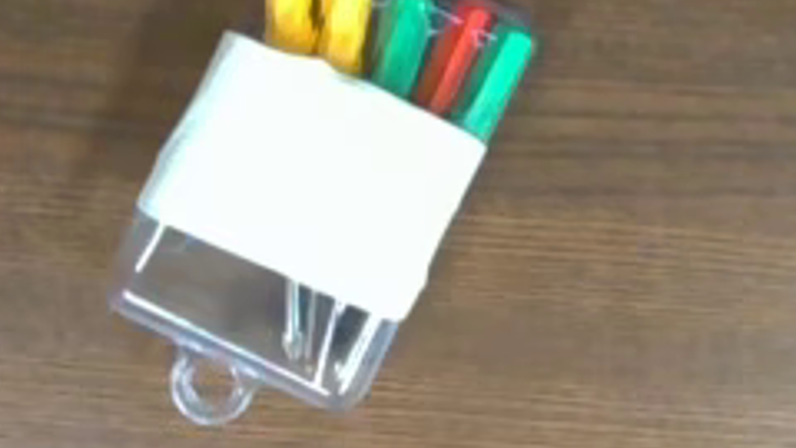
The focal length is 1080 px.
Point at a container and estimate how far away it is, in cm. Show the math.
Location: (320, 160)
Edge pixels: (178, 127), (433, 254)
Size in pixels = √((433 − 178)² + (254 − 127)²) = 285 px
True size ≈ 6.9 cm
Distance = focal length × true size / size in pixels = 1080 × 6.9 / 285 = 26.1 cm
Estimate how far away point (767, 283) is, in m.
0.301
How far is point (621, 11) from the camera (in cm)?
29.7
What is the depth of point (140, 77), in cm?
28.5
